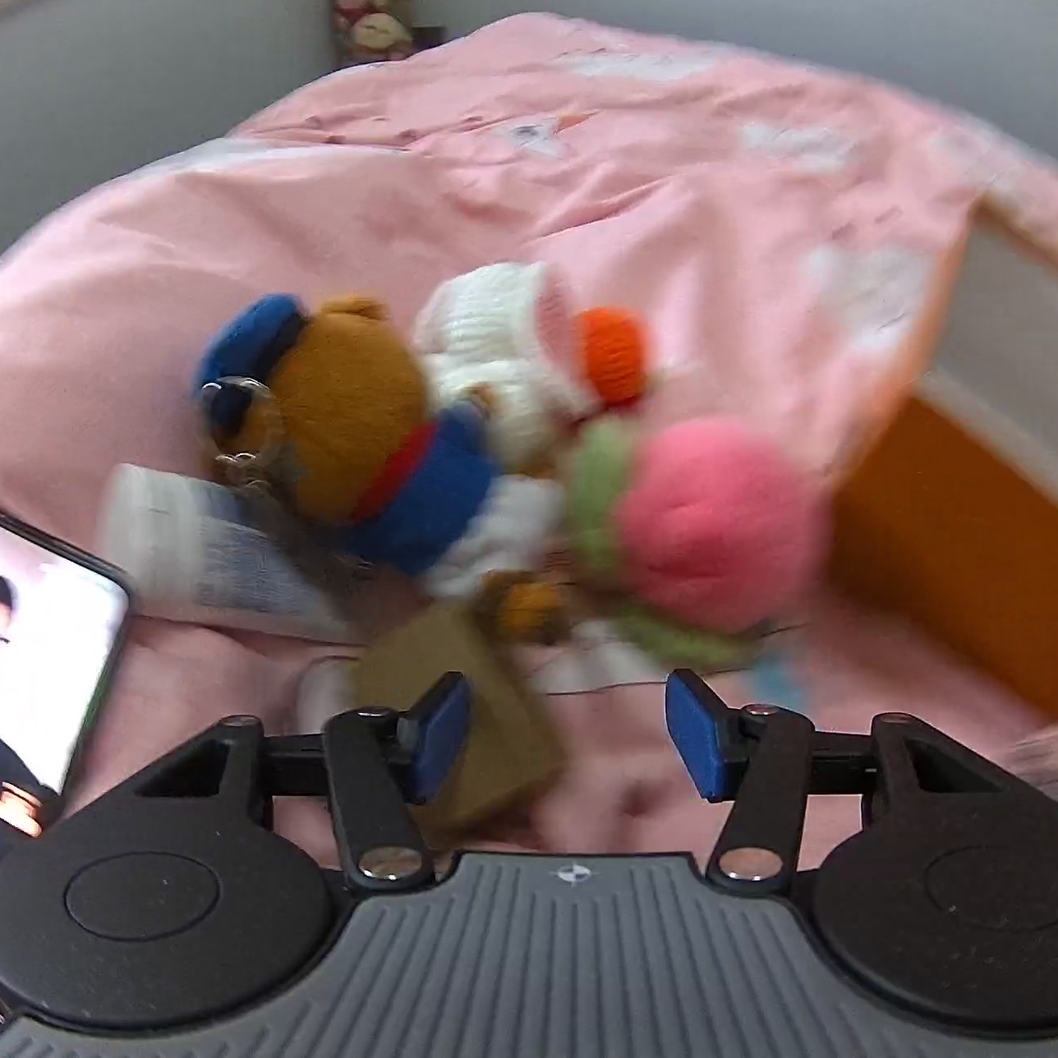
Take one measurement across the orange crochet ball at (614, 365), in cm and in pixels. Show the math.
Real size ≈ 4.4 cm
Edge pixels: (609, 306), (619, 405)
Size in the image = √((619 - 609)² + (405 - 306)²) = 100 px
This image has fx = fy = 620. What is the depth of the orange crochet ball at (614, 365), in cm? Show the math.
Depth = focal length · real size / size in the image = 620 · 4.4 / 100 = 27.3 cm
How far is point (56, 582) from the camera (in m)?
0.112
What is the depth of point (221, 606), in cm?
15.7
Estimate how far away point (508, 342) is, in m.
0.224
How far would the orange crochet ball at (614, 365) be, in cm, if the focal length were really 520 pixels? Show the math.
Depth = focal length · real size / size in the image = 520 · 4.4 / 100 = 22.9 cm
